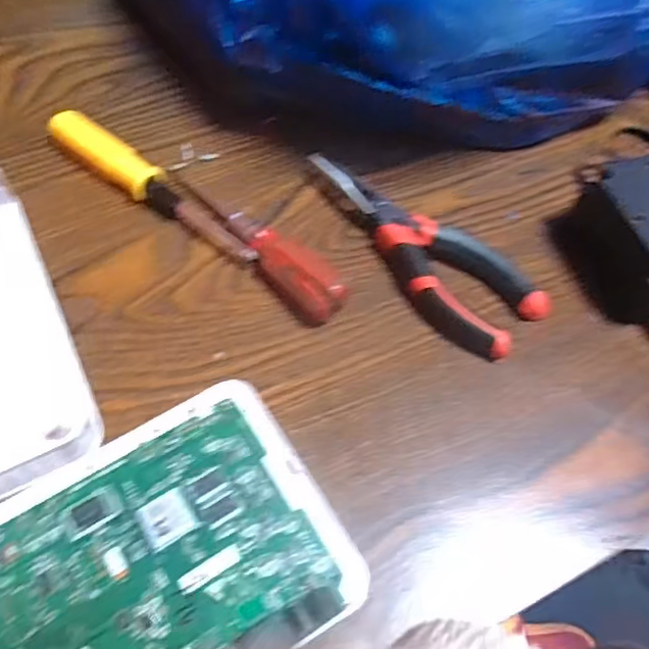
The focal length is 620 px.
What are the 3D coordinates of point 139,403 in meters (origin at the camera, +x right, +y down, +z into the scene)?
(-0.091, 0.039, 0.308)

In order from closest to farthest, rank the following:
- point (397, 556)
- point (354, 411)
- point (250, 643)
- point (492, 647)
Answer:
1. point (492, 647)
2. point (250, 643)
3. point (397, 556)
4. point (354, 411)

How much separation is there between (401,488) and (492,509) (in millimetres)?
44

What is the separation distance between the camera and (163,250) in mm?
356

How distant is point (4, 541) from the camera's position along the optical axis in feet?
0.876

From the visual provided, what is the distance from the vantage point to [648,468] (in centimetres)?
31.1

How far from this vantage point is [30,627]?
0.252 m

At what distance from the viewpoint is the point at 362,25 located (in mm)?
321

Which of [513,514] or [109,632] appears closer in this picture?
[109,632]

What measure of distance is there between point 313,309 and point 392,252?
0.186 ft

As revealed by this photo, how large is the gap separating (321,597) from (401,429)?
0.091 m

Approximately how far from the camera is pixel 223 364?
32.2cm

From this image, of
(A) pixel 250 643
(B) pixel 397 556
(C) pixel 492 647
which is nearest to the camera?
(C) pixel 492 647

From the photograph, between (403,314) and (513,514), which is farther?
(403,314)

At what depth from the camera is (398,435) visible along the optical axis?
0.312 meters

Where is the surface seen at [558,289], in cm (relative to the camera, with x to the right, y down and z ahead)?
(13.4, -2.0, 35.8)

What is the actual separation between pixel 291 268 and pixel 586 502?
18.5cm

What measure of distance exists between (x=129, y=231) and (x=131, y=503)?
0.159 metres

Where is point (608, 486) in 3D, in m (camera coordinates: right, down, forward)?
(0.138, 0.078, 0.306)

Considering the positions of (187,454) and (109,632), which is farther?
(187,454)

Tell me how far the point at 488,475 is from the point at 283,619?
11.7 cm

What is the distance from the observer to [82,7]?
1.479 feet

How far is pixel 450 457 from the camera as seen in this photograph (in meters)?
0.308
